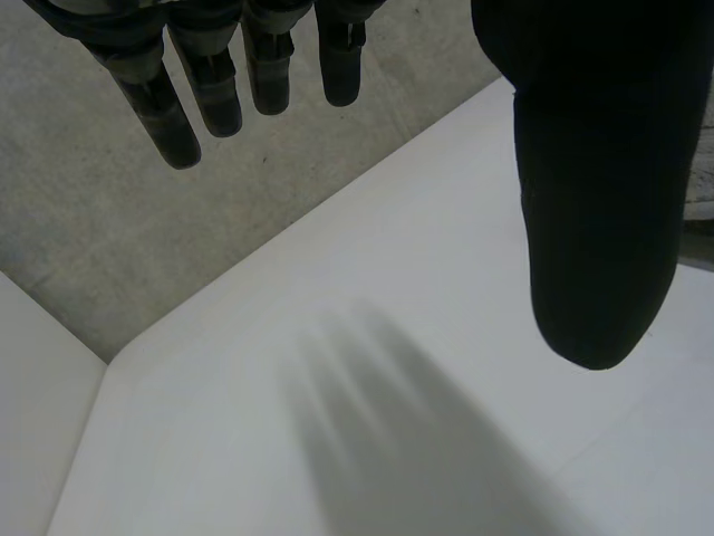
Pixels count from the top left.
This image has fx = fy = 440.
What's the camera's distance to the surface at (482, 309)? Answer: 0.280 m
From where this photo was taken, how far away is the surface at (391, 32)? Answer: 0.633 m
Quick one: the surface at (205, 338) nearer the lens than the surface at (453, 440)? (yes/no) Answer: No
